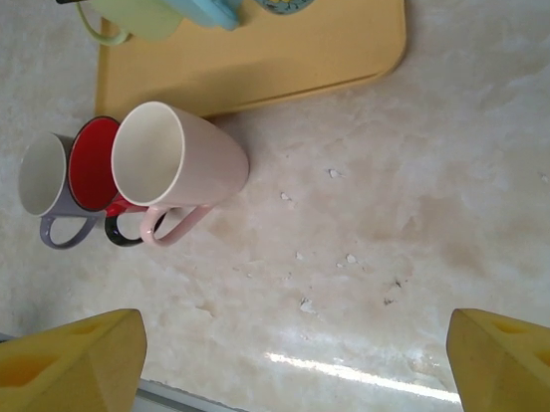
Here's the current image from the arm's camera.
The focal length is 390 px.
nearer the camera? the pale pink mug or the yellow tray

pale pink mug

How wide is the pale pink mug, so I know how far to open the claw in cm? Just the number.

9.3

